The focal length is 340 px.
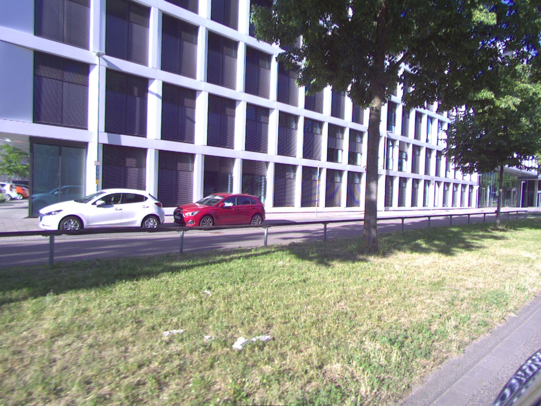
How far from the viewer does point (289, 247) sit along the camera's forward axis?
926cm

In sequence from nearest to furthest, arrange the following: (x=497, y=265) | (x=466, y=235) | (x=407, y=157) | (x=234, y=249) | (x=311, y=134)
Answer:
(x=497, y=265)
(x=234, y=249)
(x=466, y=235)
(x=311, y=134)
(x=407, y=157)

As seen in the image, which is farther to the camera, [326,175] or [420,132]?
[420,132]

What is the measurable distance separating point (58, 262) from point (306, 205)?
19.5 m

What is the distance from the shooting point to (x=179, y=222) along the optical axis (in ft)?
44.9

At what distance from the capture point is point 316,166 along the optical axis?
81.8 feet

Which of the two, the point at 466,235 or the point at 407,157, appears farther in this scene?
the point at 407,157

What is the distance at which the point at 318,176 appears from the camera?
69.6ft

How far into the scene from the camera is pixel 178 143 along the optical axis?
1775 centimetres

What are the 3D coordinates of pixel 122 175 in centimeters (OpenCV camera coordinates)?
(-722, -131, 1624)

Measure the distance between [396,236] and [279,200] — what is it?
471 inches

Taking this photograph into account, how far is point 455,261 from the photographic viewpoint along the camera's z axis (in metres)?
7.66

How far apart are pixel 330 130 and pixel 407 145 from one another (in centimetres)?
1189

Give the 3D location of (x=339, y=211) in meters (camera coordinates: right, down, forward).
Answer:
(5.58, 0.64, 27.05)

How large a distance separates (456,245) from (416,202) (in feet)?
90.8

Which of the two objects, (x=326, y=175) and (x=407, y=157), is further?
(x=407, y=157)

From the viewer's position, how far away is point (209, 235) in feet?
41.3

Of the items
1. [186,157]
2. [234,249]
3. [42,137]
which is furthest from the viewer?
[186,157]

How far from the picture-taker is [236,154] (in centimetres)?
2026

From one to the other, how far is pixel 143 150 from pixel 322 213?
13.3 metres

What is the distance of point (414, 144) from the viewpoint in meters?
34.5

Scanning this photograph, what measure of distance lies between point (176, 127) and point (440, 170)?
1295 inches

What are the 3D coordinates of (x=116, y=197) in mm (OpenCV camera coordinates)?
(-5900, -193, 12796)
